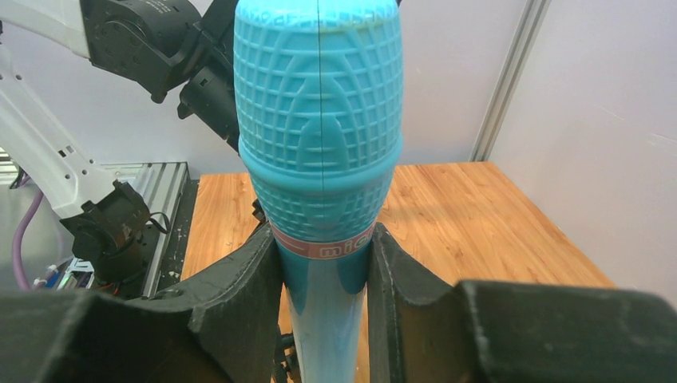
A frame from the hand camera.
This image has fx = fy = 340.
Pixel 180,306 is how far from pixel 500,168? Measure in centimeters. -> 90.1 cm.
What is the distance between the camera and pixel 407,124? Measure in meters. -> 0.815 m.
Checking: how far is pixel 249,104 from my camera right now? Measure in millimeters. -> 77 mm.
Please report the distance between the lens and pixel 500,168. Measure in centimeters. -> 84.5 cm.
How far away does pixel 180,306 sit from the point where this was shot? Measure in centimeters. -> 6.0 cm.
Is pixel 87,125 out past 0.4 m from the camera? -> Yes.
